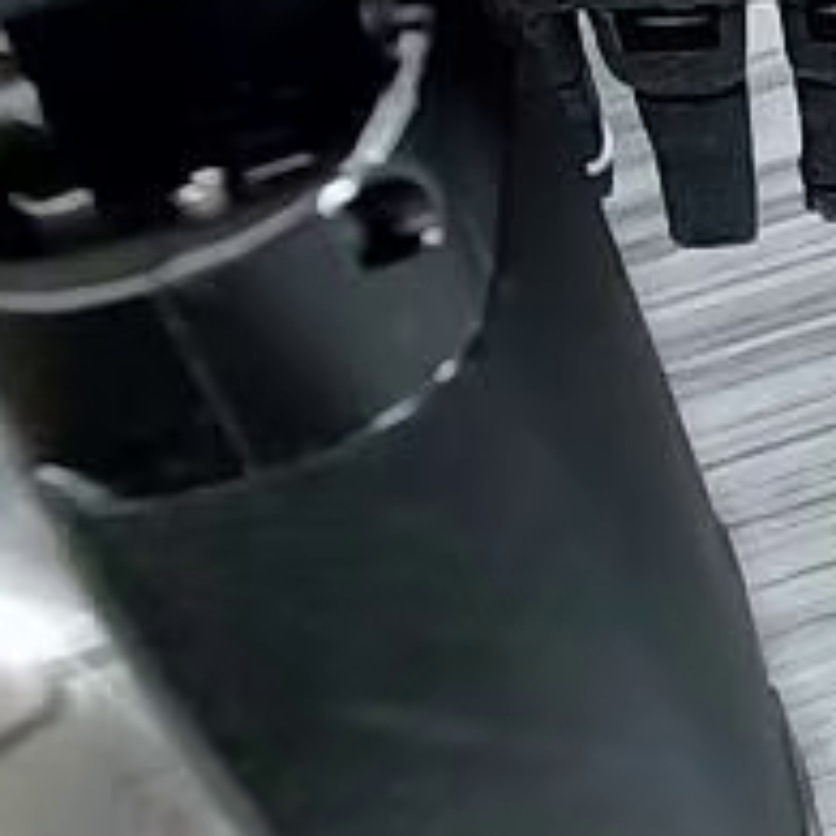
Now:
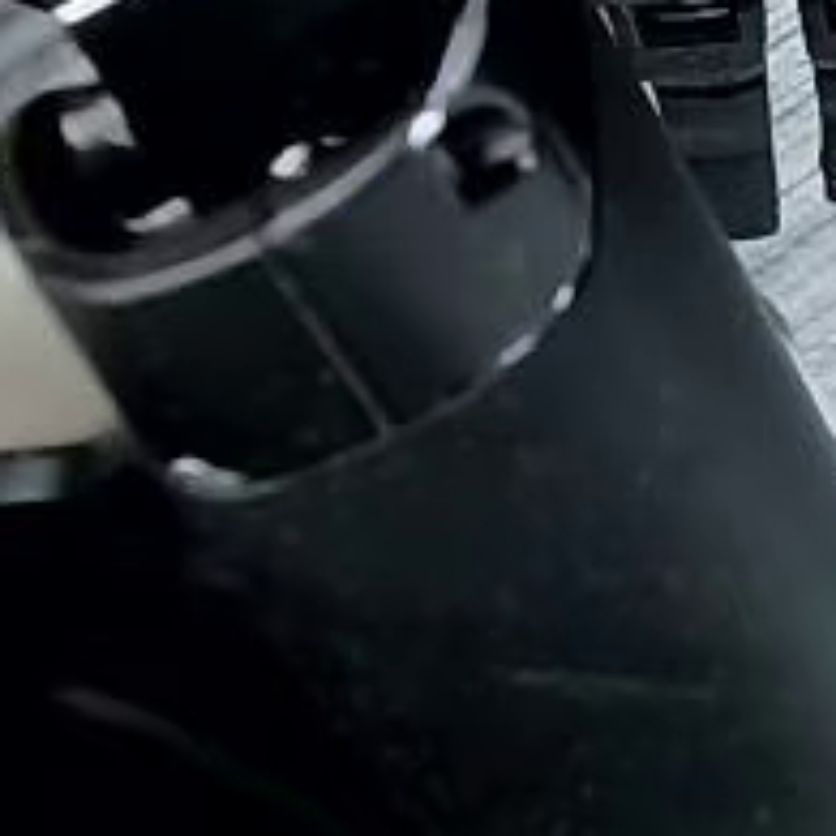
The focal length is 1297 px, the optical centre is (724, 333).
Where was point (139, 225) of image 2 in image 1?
on the gripper
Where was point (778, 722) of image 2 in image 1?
on the gripper
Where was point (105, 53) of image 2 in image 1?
on the gripper
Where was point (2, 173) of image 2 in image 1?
on the gripper
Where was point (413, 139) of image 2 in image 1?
moved
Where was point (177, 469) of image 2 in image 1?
on the gripper
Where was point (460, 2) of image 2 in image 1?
on the gripper
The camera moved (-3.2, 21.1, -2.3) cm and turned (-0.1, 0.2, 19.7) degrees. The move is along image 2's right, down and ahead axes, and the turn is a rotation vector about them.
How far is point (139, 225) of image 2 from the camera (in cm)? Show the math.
Same point in image 1: it moves with the camera, so can't triangulate
Estimated depth ≈ 6.1 cm
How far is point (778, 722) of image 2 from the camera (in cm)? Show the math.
Same point in image 1: it moves with the camera, so can't triangulate
Estimated depth ≈ 7.8 cm
